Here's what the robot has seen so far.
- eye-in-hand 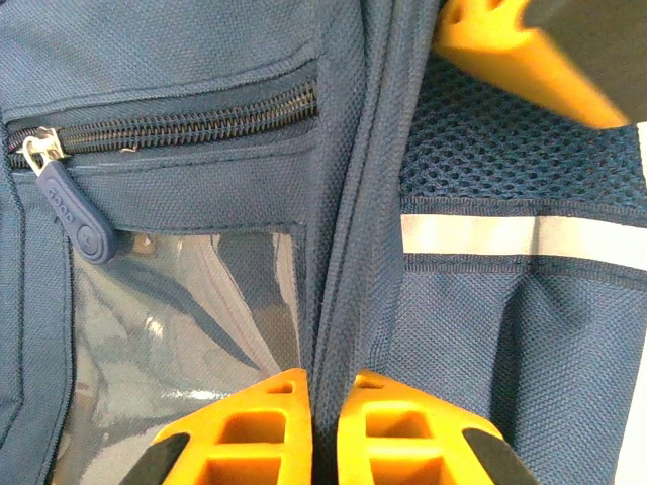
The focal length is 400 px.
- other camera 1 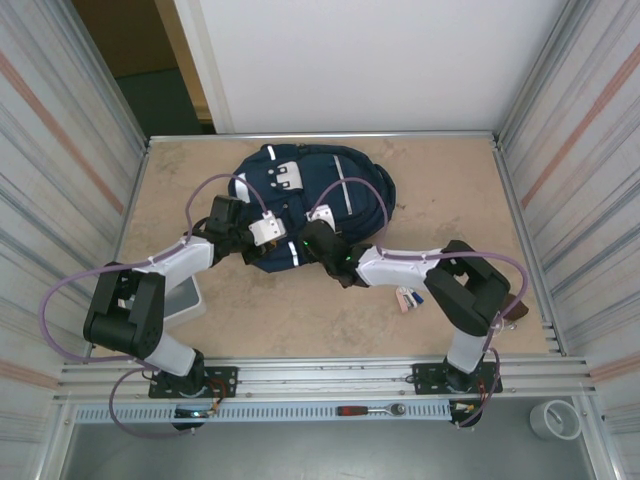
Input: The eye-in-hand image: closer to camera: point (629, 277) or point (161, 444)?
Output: point (161, 444)
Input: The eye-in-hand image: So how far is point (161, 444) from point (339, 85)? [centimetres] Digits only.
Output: 7.0
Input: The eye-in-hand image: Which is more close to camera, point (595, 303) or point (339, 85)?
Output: point (339, 85)
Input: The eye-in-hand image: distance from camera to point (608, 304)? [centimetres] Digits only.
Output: 10.0
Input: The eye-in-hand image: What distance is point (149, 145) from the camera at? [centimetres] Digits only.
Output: 13.0
